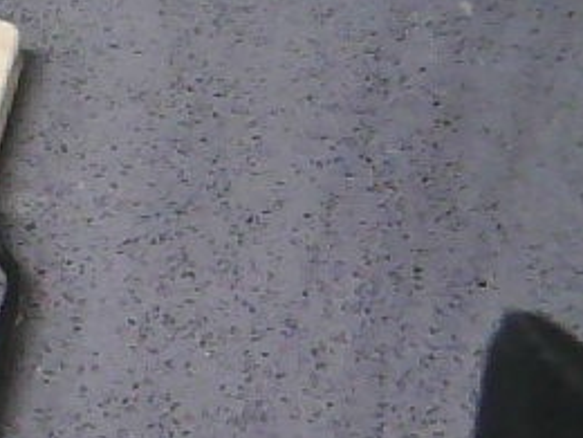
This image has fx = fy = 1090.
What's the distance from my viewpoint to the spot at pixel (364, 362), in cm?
34.1 centimeters.
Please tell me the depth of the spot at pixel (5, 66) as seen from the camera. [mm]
378 millimeters.
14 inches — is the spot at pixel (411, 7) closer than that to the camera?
No.
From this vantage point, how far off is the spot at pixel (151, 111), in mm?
398 millimeters.
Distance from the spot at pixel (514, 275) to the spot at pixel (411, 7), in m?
0.135 meters.
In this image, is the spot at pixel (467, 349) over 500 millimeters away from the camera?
No.
